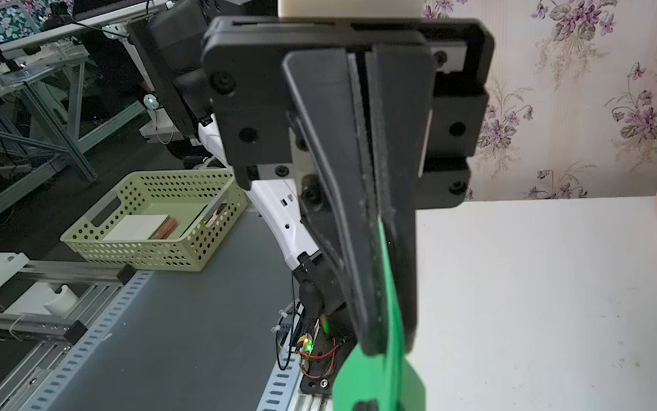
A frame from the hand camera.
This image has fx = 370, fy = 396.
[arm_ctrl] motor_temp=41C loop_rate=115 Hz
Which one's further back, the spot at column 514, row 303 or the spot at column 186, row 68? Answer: the spot at column 514, row 303
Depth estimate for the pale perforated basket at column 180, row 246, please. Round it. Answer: approx. 70 cm
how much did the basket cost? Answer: Can't tell from the photo.
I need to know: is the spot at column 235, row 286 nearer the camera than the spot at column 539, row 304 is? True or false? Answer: false
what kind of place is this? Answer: It looks like an indoor robot work area with metal framing, a grey surface and a white tabletop.
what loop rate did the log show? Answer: The log shows a loop rate of 115 Hz.
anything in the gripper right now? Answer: Yes, a green object.
